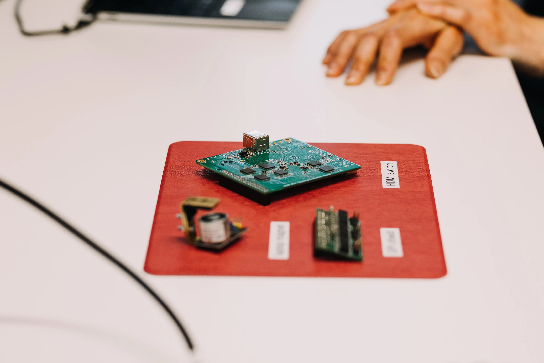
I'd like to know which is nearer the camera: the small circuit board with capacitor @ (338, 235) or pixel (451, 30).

the small circuit board with capacitor @ (338, 235)

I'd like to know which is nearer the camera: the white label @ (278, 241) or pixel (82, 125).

the white label @ (278, 241)

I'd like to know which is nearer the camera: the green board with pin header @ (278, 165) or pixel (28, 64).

the green board with pin header @ (278, 165)

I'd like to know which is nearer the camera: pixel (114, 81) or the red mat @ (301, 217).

the red mat @ (301, 217)

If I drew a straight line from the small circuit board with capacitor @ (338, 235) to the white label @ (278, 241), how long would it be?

3.7 cm

